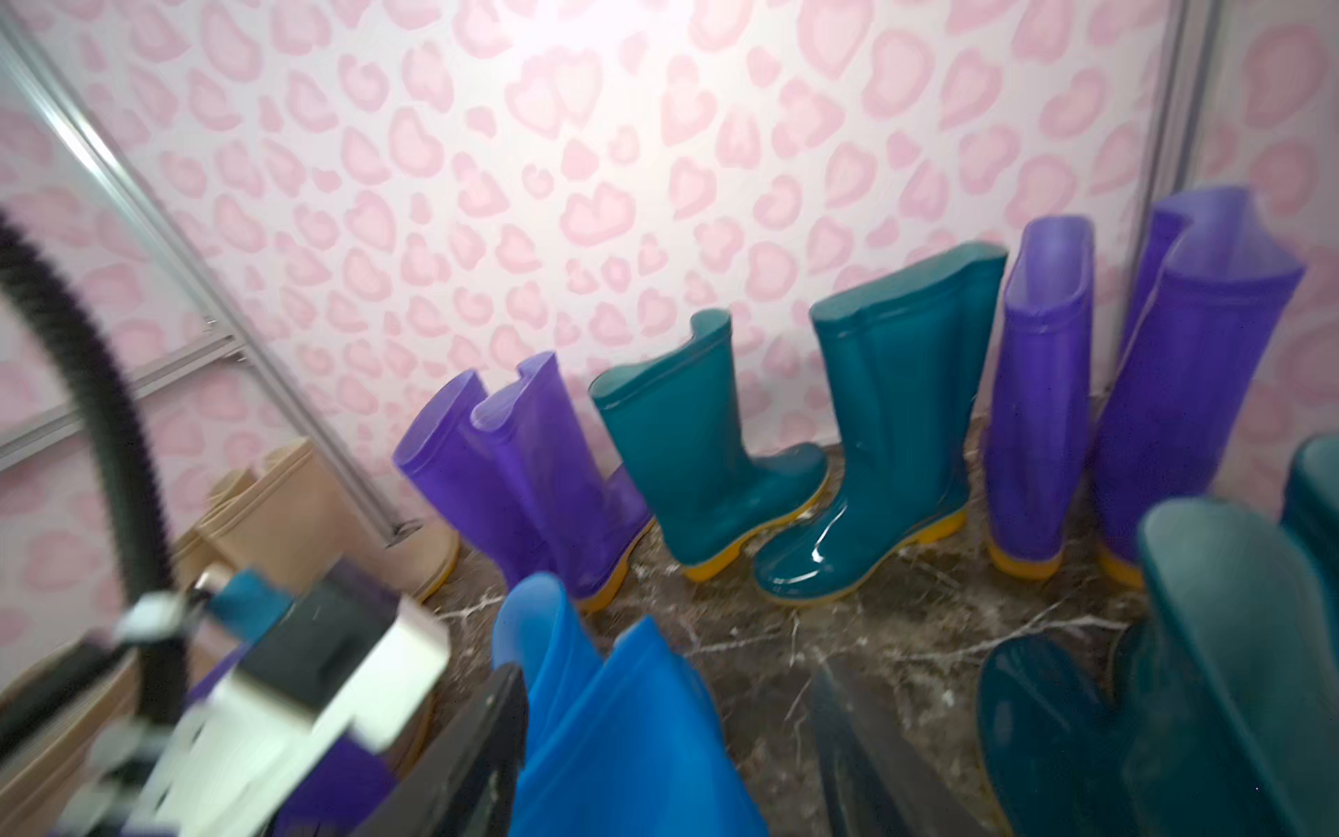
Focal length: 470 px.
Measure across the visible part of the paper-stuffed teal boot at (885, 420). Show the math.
Actual size ≈ 29.8 cm
Opposite edges: (848, 590), (921, 261)
Size in the image = √((921 - 848)² + (590 - 261)²) = 337 px
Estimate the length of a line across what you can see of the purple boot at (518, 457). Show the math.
Actual size ≈ 30.0 cm
Opposite edges: (449, 381), (625, 574)
Size in the image = √((625 - 449)² + (574 - 381)²) = 261 px
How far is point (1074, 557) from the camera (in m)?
0.444
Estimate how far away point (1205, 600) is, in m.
0.147
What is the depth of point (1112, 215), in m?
0.528
